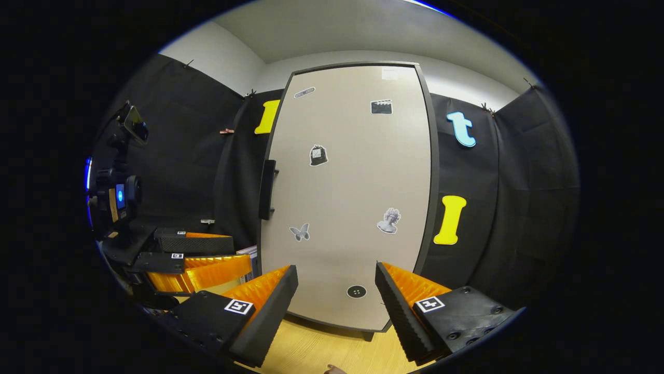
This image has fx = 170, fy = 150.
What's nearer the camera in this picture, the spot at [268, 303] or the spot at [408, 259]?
The closer one is the spot at [268, 303].

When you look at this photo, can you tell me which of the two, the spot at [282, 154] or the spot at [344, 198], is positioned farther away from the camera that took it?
I'd go with the spot at [282, 154].

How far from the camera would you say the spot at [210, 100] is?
Around 73.2 centimetres.

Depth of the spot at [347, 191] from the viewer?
Looks like 29.9 centimetres.

